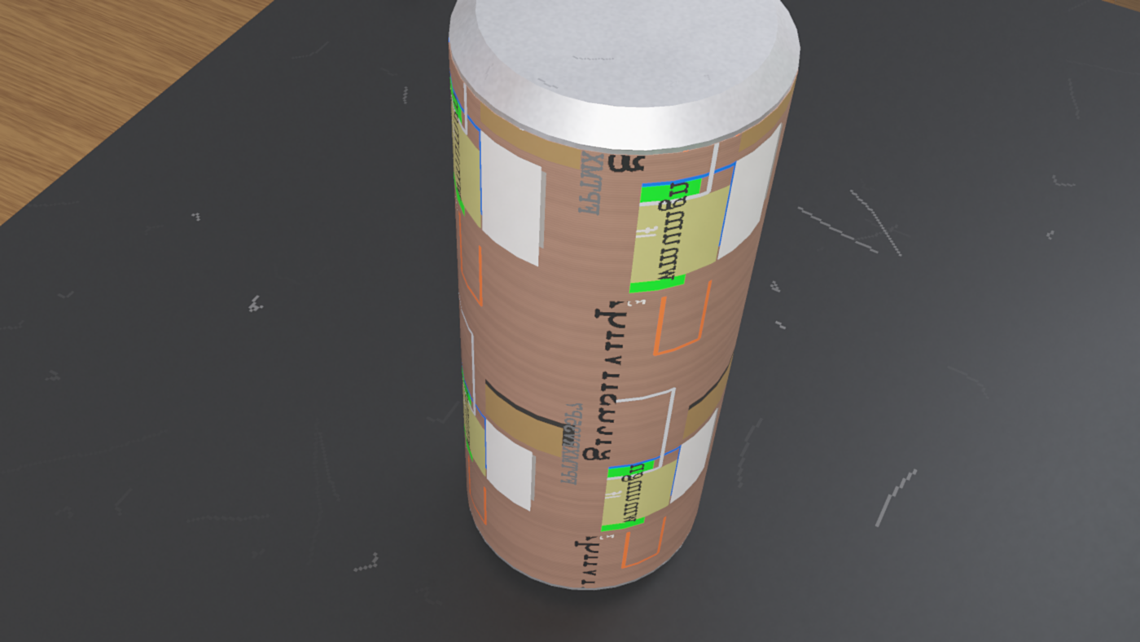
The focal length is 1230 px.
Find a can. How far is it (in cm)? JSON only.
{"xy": [605, 261], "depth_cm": 18.6}
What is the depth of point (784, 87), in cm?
17.8
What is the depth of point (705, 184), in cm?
17.7
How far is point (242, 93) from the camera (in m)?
0.372
